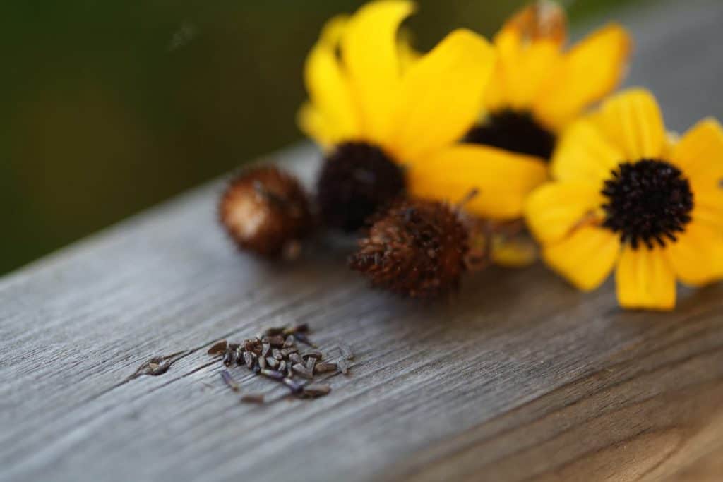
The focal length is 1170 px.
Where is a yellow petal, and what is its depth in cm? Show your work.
Position in the image: (479, 176)
Opposite edges: (409, 174), (543, 181)
Span in pixels = √((543 − 409)² + (181 − 174)²) = 134 px
True span ≈ 1.6 cm
Depth = focal length × true span / span in pixels = 1170 × 1.6 / 134 = 14.0 cm
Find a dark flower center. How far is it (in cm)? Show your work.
Position in the image: (647, 202)
Opposite edges: (602, 206), (692, 199)
Span in pixels = √((692 − 602)² + (206 − 199)²) = 90 px
True span ≈ 1.0 cm
Depth = focal length × true span / span in pixels = 1170 × 1.0 / 90 = 13.0 cm
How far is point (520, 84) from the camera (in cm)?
15.0
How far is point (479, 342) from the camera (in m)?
0.130
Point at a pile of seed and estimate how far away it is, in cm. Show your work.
Position in the image: (282, 361)
Opposite edges: (208, 353), (347, 367)
Span in pixels = √((347 − 208)² + (367 − 353)²) = 140 px
True span ≈ 1.5 cm
Depth = focal length × true span / span in pixels = 1170 × 1.5 / 140 = 12.5 cm
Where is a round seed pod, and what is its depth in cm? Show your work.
Position in the image: (414, 250)
Opposite edges: (349, 262), (466, 238)
Span in pixels = √((466 − 349)² + (262 − 238)²) = 119 px
True span ≈ 1.4 cm
Depth = focal length × true span / span in pixels = 1170 × 1.4 / 119 = 13.8 cm
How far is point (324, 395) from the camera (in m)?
0.118
